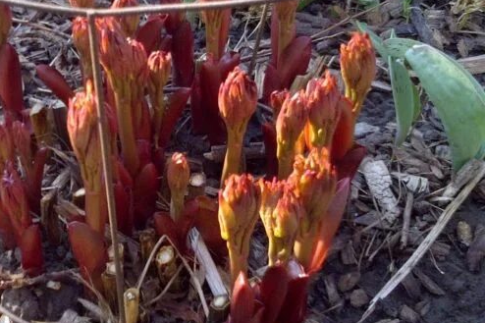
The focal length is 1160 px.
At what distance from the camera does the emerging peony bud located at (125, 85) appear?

70.9 cm.

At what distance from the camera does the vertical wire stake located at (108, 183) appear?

64.3 cm.

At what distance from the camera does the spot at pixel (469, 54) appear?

98.9 cm.

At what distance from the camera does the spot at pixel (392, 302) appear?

78.5 cm.

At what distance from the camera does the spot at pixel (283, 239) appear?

67.6 cm.

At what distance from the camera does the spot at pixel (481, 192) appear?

84.9 cm.

